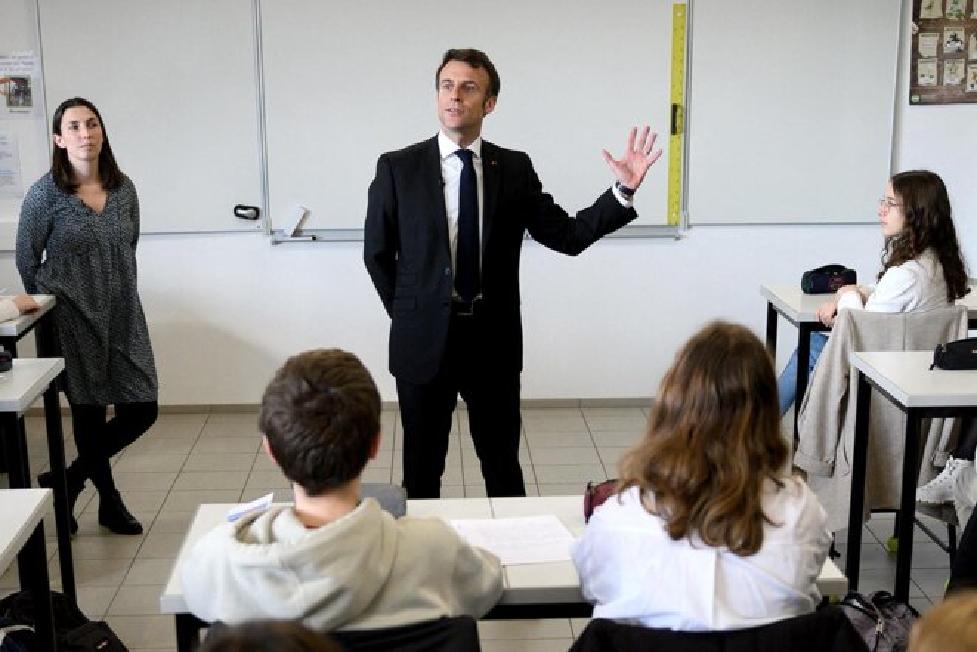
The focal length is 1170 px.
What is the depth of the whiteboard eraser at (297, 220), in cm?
532.4
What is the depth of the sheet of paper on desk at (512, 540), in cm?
229.1
